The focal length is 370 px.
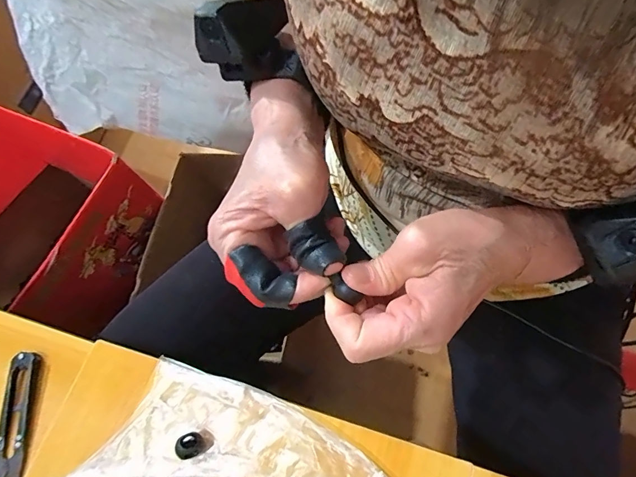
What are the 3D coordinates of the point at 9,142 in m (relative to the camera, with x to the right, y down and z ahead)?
(-0.560, -0.172, 0.762)

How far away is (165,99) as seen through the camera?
53.8cm

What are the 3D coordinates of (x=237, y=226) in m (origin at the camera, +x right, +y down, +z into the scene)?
(-0.042, -0.006, 0.205)

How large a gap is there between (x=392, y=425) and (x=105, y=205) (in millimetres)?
612

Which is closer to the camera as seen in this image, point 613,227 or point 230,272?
point 613,227

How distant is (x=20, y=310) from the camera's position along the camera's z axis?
502mm

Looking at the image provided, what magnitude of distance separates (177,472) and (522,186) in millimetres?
282

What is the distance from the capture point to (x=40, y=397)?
29.1 cm

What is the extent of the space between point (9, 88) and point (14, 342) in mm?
739

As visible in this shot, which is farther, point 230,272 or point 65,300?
point 65,300

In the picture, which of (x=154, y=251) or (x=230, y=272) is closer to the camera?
(x=230, y=272)

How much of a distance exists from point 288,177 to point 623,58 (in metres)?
0.143

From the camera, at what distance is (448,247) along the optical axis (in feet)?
0.580

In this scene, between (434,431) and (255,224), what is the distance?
24.99 inches

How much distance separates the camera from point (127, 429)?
0.272 meters

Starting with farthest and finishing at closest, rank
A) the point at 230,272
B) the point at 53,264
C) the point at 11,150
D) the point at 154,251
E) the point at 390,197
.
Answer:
the point at 11,150 > the point at 154,251 > the point at 53,264 > the point at 390,197 > the point at 230,272

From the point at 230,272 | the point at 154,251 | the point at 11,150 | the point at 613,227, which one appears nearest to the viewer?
the point at 613,227

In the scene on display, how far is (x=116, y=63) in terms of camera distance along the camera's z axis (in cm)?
49.4

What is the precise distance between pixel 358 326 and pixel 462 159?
96 mm

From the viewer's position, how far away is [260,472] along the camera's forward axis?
0.248m

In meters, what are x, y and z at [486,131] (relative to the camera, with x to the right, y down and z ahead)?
(0.074, -0.047, 0.159)

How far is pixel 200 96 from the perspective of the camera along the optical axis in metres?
0.560

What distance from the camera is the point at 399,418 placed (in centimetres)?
67.9
